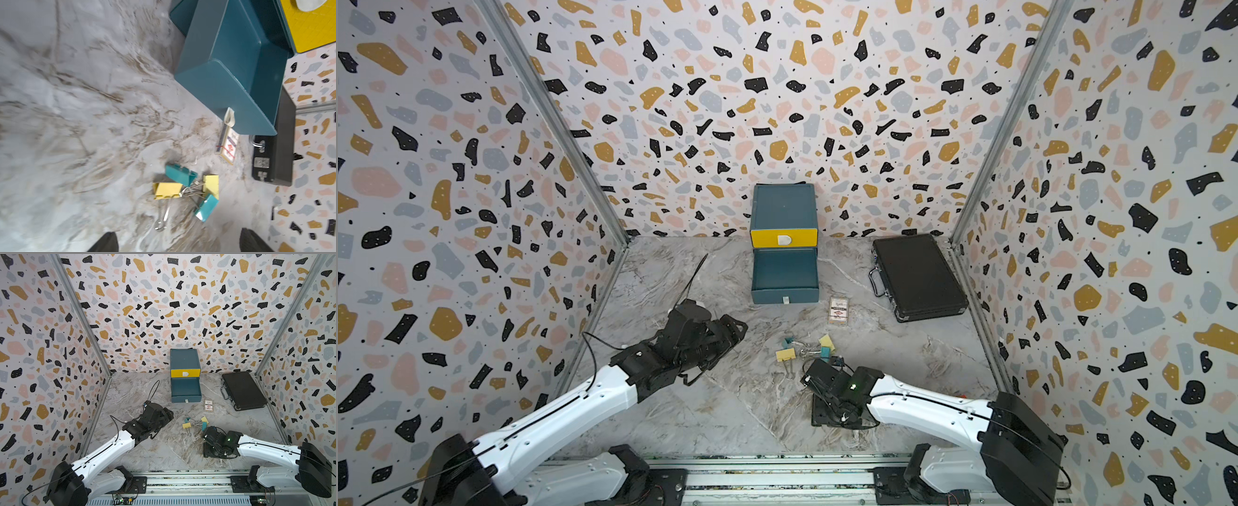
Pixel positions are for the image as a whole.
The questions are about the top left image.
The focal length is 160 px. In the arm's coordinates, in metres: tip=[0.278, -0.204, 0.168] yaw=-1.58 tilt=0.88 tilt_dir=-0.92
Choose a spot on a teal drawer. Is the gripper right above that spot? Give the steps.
Teal drawer: pixel (226, 95)
Spot straight below the gripper: (94, 191)
Offset right in the image ≈ 0.122 m
Offset up in the image ≈ 0.113 m
Image right, in the arm's axes = (cos(yaw), sin(yaw)) = (cos(-1.58), sin(-1.58)) = (-0.009, -1.000)
Image up, in the arm's axes = (-sin(yaw), cos(yaw)) = (1.000, -0.009)
Move = offset right × image right + offset up × image up = 0.122 × (-0.009, -1.000) + 0.113 × (1.000, -0.009) = (0.112, -0.123) m
Goal = tip + move = (0.278, -0.204) + (0.112, -0.123) = (0.390, -0.327) m
Distance to move = √(0.112² + (-0.123)²) = 0.166 m
Lined up (within 0.02 m)? 0.166 ≥ 0.02, so no
